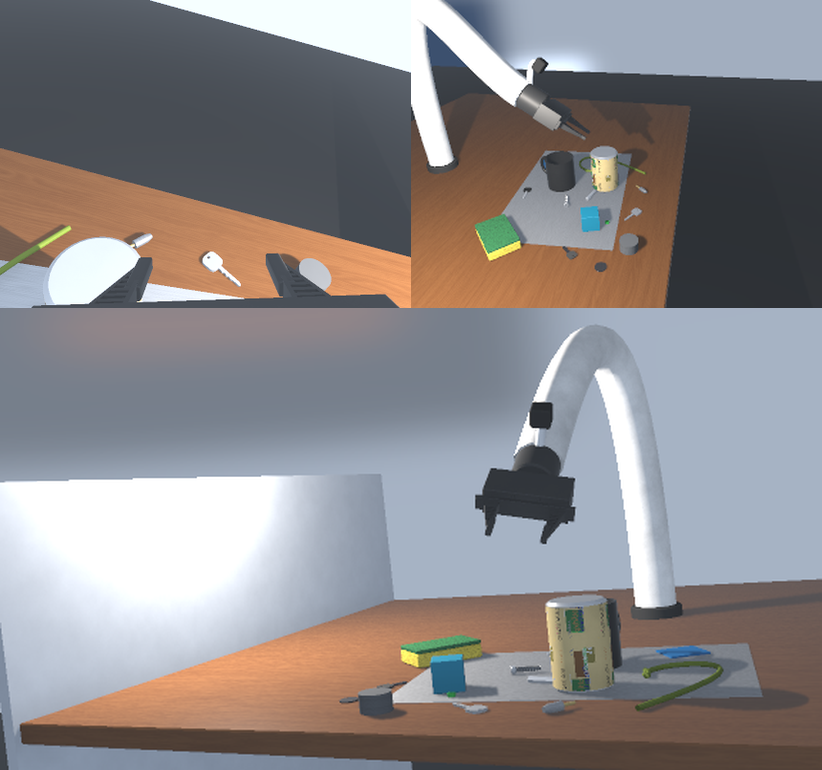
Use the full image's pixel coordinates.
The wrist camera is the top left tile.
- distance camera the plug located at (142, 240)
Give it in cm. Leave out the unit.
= 38
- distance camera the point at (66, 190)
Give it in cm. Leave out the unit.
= 43
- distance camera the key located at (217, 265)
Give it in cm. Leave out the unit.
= 38
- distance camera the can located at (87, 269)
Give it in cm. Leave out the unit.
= 23
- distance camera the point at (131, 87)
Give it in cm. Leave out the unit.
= 235
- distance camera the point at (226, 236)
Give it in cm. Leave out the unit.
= 42
